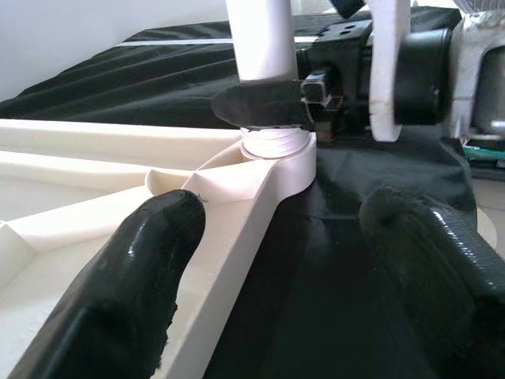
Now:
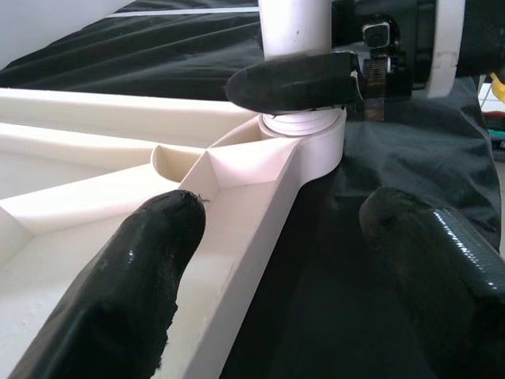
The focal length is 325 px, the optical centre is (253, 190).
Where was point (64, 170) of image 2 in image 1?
[68, 192]
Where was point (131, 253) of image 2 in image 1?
on the gripper
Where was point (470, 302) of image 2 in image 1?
on the gripper
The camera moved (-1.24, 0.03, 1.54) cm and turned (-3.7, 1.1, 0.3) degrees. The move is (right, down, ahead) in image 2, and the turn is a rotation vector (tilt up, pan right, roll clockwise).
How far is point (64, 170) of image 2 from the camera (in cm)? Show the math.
Same point in image 1: (68, 192)
Lens distortion: small
Corrected for the turn = (68, 192) rotated by (3.7, -1.1, -0.3) degrees = (59, 172)
Parallax in x = 59 - 64 = -5 px, too small to triangulate
Depth ~ 24.6 cm
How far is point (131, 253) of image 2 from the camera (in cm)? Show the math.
Same point in image 1: it moves with the camera, so can't triangulate
Depth ~ 6.4 cm
